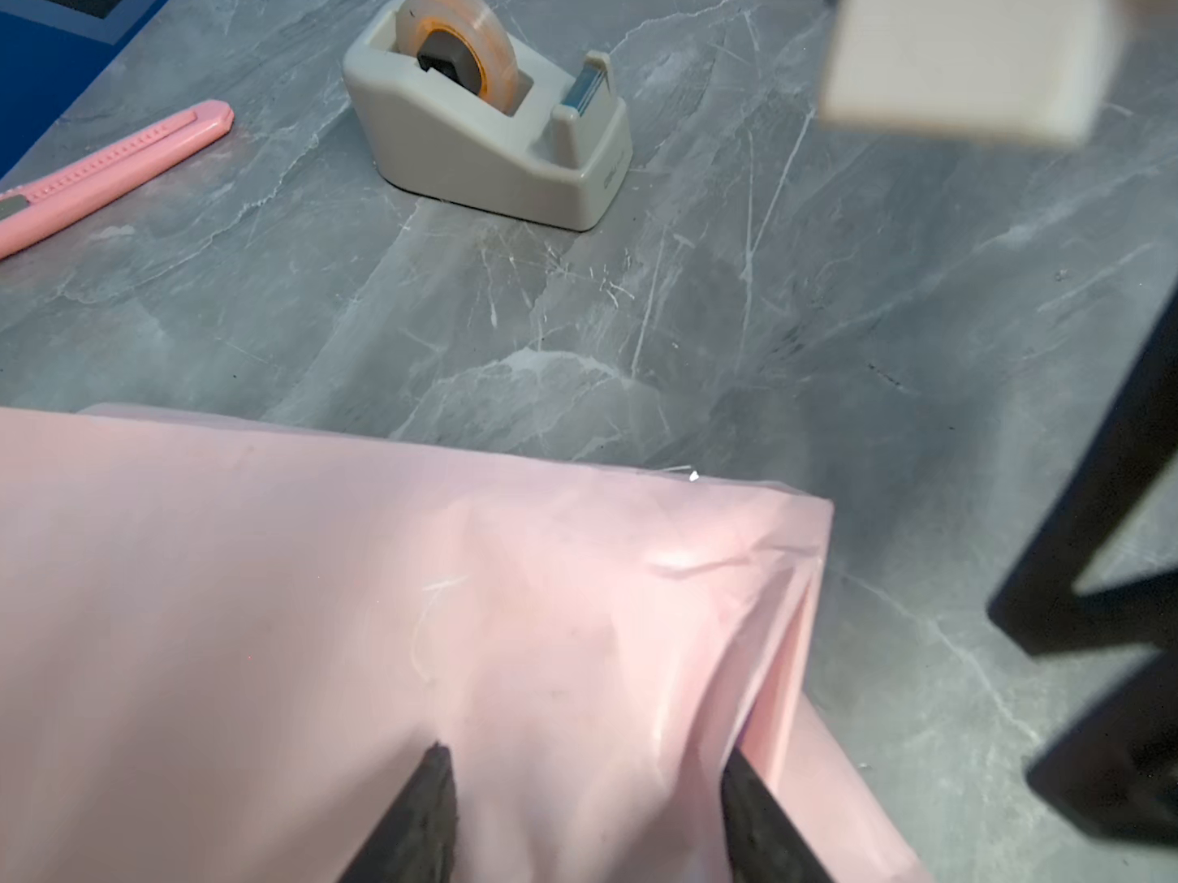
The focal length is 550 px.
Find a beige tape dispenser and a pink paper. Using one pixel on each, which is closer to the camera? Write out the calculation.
Beige tape dispenser: at (493, 133), depth ~ 22.1 cm
Pink paper: at (195, 616), depth ~ 11.4 cm
Compare the depths: 11.4 < 22.1
Answer: pink paper
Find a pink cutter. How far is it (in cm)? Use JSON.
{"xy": [16, 217], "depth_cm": 26.9}
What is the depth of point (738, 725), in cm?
9.1
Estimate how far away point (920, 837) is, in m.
0.149
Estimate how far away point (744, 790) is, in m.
0.080
